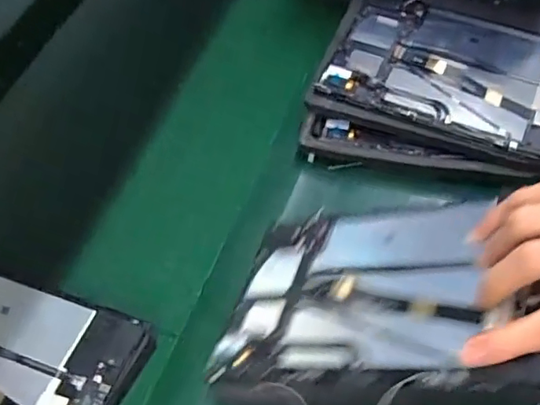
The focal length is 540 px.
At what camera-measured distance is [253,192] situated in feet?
1.731

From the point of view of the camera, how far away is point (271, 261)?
0.441 metres

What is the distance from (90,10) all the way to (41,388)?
0.522 meters

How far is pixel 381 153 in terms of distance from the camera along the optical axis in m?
0.506

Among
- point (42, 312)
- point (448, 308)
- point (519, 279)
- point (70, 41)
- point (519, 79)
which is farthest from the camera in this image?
point (70, 41)

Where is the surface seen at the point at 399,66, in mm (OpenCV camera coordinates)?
(129, -128, 539)

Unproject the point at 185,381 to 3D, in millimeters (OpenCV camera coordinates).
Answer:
(-63, 139, 409)

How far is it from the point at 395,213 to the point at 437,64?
19.9cm

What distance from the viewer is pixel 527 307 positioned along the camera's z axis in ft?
0.941

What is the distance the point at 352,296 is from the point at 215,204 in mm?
206

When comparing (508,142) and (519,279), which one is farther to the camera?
(508,142)

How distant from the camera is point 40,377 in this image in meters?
0.428

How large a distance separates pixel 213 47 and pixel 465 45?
10.47 inches

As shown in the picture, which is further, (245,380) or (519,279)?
(245,380)

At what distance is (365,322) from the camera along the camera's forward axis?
0.344 m

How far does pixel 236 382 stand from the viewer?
369 mm

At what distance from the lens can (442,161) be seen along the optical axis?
49.5 centimetres

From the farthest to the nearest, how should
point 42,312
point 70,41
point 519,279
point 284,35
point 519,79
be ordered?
point 70,41 > point 284,35 > point 519,79 > point 42,312 > point 519,279

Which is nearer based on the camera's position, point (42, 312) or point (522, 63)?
point (42, 312)

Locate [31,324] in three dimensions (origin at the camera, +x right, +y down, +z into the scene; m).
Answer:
(-0.190, 0.102, 0.455)

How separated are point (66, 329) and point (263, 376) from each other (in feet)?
0.600

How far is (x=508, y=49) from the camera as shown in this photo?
21.07 inches

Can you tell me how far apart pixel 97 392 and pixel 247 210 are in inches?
8.04
